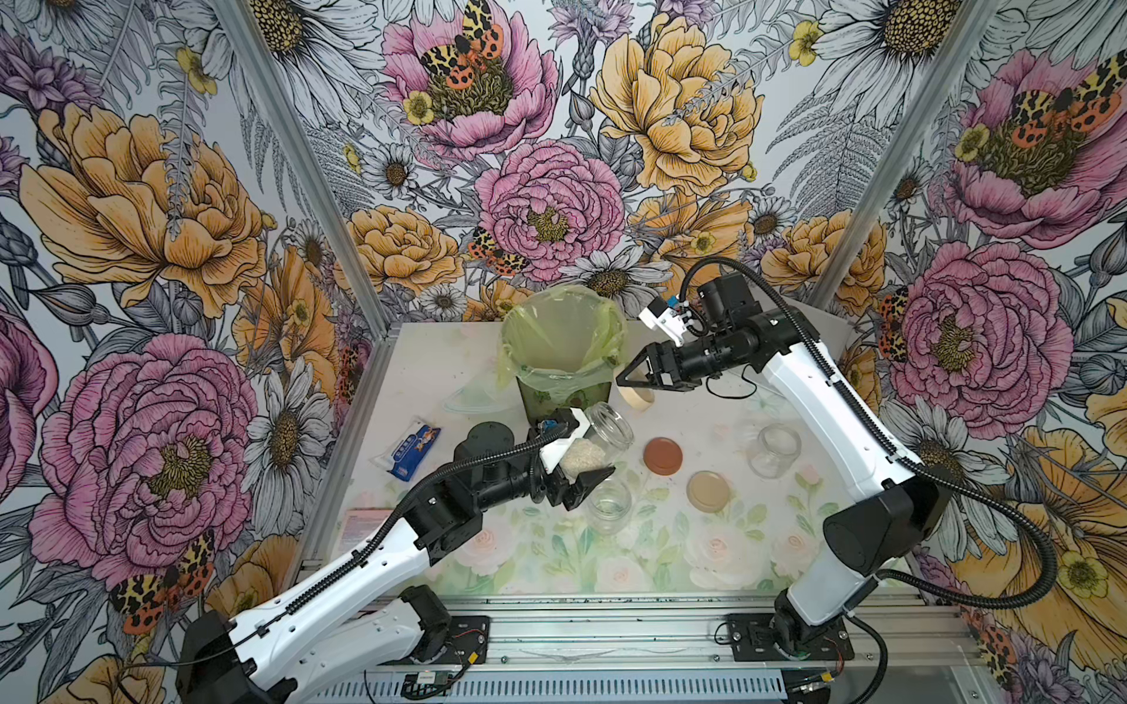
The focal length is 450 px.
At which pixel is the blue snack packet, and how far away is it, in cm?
(405, 453), 95.1 cm
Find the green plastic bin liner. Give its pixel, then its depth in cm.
(565, 342), 93.8 cm
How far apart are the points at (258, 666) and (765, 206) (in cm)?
113.4
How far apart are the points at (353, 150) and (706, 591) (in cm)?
110.0
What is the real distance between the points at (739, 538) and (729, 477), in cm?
12.3
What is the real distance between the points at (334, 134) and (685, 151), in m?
0.705
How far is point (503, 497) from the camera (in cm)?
58.6
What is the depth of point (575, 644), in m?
0.765
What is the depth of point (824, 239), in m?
1.075
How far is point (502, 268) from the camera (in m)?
1.133
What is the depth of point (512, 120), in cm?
87.2
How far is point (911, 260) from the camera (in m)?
0.893
